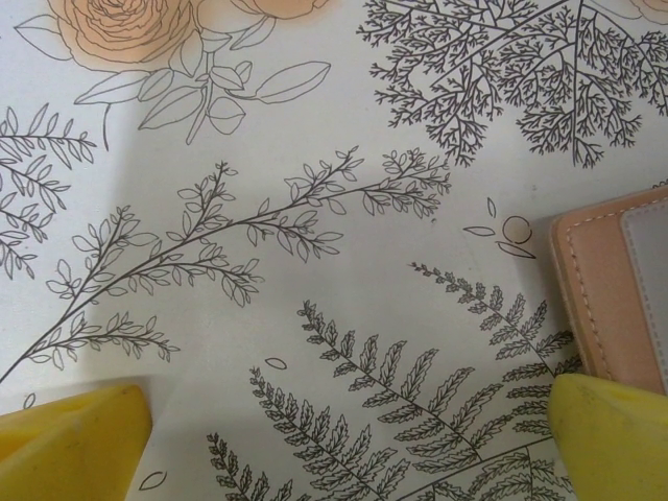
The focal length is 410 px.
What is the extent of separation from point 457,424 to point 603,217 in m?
0.059

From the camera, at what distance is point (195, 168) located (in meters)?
0.101

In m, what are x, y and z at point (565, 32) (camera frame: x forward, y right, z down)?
(0.108, 0.061, -0.058)

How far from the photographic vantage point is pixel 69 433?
7.1 centimetres

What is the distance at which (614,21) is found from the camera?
0.356 ft

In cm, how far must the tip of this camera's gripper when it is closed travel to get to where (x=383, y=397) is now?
1.0

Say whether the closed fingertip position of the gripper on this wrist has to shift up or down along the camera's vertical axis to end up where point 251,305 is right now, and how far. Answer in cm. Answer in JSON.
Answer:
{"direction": "up", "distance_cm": 2.1}

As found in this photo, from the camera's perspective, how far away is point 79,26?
0.103m

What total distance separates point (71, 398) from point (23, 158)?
60 millimetres

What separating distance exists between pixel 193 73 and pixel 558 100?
9.5cm

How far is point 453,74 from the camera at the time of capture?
10.6cm

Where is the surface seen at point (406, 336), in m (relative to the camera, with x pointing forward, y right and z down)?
(0.099, 0.017, 0.021)

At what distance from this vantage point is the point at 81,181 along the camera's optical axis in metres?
0.100

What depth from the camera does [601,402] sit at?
7.6 centimetres

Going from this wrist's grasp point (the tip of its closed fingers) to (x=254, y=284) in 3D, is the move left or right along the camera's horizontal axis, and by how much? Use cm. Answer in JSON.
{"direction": "left", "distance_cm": 2.2}

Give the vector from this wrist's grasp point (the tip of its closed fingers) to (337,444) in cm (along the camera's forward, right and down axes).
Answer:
(0.3, -0.2, 1.2)

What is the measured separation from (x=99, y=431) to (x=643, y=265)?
0.402 feet

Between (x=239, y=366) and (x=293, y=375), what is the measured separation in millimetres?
13

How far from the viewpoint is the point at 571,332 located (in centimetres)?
10.1

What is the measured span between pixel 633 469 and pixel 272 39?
0.119m

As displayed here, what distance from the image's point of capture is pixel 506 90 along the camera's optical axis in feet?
0.347

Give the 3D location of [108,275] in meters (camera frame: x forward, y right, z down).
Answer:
(0.098, -0.056, 0.006)
